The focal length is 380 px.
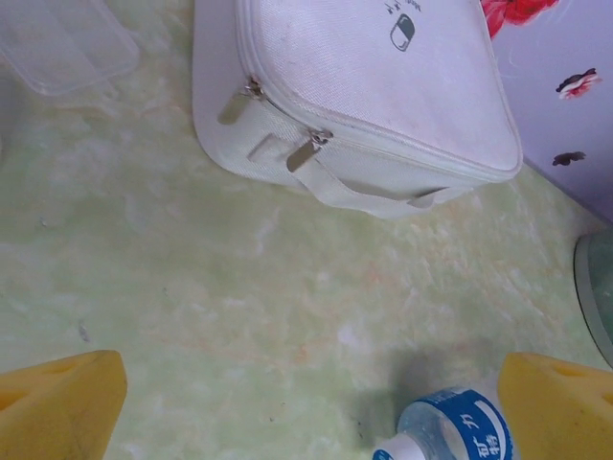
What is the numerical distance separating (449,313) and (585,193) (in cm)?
45.4

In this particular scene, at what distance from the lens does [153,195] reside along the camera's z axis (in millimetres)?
232

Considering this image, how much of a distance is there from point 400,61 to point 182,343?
23.1cm

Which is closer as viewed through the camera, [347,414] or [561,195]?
[347,414]

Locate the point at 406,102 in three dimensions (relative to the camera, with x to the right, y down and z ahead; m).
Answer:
(0.066, -0.084, 0.247)

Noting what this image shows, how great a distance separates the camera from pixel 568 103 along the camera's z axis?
0.480m

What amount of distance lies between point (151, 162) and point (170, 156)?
0.044 feet

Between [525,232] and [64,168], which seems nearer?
[64,168]

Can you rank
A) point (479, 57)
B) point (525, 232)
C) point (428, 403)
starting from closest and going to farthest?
point (428, 403) → point (479, 57) → point (525, 232)

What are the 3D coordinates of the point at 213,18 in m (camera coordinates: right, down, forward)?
(-0.060, -0.134, 0.238)

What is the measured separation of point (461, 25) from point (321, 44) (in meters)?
0.186

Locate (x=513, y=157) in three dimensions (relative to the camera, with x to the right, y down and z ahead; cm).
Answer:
(16.8, -5.8, 30.3)

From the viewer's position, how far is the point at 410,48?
0.892 ft

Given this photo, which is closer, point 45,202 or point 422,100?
point 45,202

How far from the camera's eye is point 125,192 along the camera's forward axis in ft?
0.735

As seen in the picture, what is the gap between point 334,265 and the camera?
29.3 cm

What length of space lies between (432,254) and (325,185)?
0.541 ft

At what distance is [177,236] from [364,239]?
15.5 cm

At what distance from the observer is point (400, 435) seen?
0.262 m

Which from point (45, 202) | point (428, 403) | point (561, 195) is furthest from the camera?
point (561, 195)

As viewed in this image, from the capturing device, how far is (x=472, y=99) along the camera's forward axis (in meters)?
0.298

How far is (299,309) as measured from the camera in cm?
26.5

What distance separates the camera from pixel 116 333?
200 millimetres
